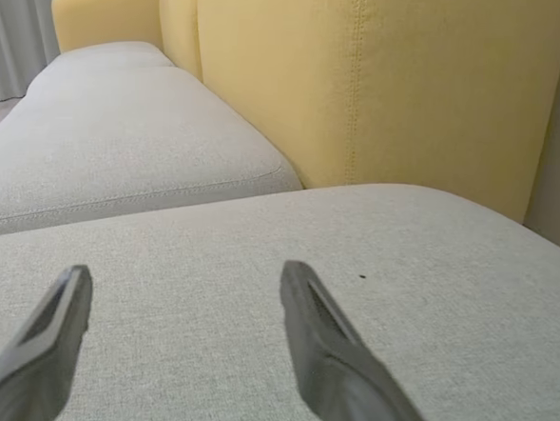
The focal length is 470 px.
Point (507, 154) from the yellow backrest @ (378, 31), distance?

Roughly 26.2 centimetres

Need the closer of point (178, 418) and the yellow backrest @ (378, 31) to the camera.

Point (178, 418)

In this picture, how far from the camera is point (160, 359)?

Roughly 25.8 centimetres

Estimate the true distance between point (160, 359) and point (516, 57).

Roughly 59.9 centimetres

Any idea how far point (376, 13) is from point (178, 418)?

Roughly 52.3 centimetres

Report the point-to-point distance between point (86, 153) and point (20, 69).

Roughly 328.9 centimetres

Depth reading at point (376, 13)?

Roughly 59.5 centimetres

